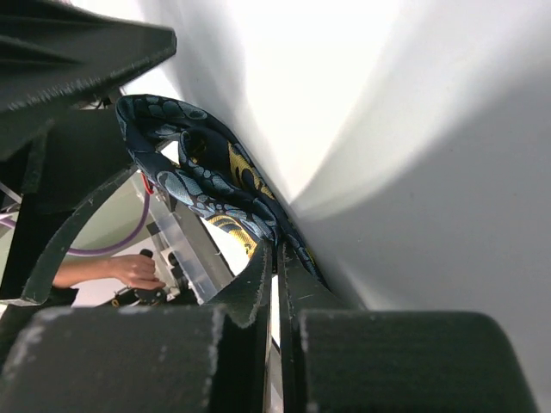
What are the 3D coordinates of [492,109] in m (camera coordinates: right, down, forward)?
(0.036, -0.017, 0.056)

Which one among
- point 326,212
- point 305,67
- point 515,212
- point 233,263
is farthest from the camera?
point 233,263

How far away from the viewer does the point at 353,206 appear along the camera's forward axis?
10.3 cm

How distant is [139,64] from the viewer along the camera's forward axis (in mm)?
129

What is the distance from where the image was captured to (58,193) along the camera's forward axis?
0.157 meters

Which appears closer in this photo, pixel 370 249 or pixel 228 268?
pixel 370 249

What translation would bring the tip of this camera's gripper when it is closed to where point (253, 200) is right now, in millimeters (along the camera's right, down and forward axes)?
(-9, -20, -10)

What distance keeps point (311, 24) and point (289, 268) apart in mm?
70

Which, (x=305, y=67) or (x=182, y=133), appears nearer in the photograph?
(x=305, y=67)

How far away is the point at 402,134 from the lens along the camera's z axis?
0.075m

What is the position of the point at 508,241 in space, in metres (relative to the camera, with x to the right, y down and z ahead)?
(0.044, 0.006, 0.065)

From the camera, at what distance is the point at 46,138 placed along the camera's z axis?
16.4 cm

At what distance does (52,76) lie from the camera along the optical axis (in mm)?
113

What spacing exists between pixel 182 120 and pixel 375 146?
9.6 centimetres

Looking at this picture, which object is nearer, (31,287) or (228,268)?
(31,287)

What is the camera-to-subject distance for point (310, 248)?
0.146m

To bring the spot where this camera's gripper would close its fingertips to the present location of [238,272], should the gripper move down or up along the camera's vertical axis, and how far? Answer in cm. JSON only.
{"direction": "down", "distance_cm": 3.7}

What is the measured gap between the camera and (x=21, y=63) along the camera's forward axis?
10.9 centimetres

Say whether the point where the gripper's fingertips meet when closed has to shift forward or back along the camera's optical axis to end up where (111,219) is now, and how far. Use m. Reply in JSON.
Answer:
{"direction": "forward", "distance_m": 1.549}

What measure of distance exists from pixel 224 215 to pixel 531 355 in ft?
0.348

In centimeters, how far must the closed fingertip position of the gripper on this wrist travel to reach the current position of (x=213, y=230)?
15.1

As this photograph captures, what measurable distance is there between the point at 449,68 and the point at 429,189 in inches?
1.05

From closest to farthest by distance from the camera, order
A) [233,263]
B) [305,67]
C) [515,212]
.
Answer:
1. [515,212]
2. [305,67]
3. [233,263]

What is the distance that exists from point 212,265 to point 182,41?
25.4 cm

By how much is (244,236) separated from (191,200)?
28 mm

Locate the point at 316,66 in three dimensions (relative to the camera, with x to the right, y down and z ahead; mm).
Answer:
(10, -37, 88)

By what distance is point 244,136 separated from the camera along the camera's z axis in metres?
0.149
